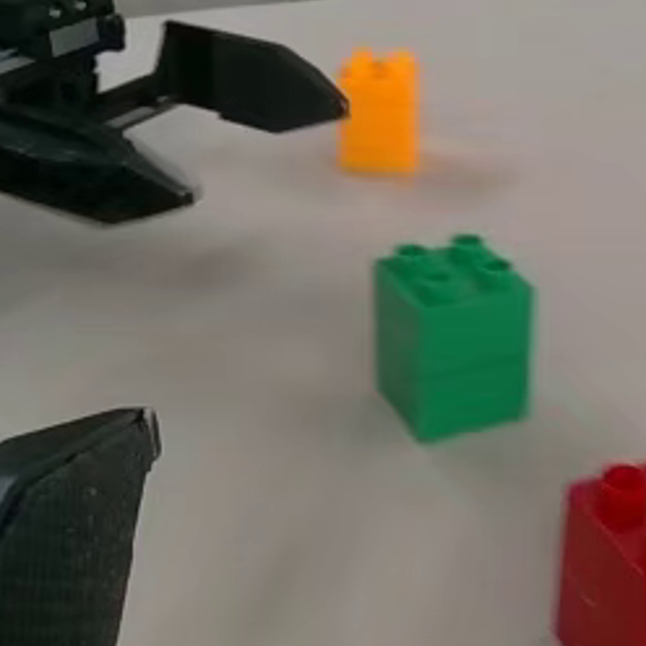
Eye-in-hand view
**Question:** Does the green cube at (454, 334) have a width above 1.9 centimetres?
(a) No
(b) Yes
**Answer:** b

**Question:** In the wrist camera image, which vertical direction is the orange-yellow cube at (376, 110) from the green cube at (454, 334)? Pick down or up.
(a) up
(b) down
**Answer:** a

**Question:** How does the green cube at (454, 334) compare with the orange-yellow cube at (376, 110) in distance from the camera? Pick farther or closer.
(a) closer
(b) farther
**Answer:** a

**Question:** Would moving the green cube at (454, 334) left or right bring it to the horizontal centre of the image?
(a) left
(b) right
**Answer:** a

